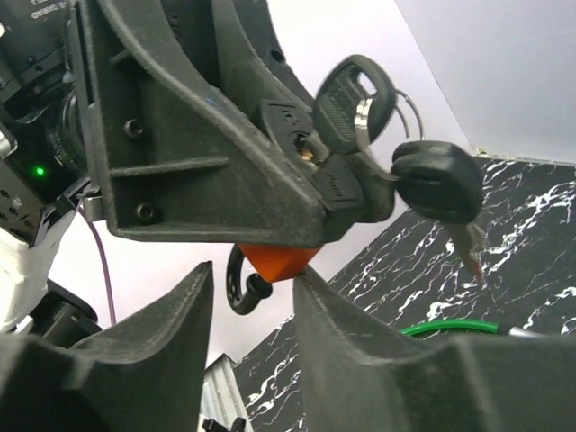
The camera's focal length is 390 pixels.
- Can you estimate how far the spot at pixel (x=470, y=43) is from the spot at pixel (x=481, y=39)? Report lengths in mm.
= 26
- how far between the spot at pixel (x=215, y=22) and the spot at pixel (x=188, y=172)
Report lengths in mm.
= 67
- Estimate, in the real 3D scene, the distance from the spot at pixel (x=100, y=76) to the spot at pixel (x=237, y=210). Report lengths in mm.
= 67
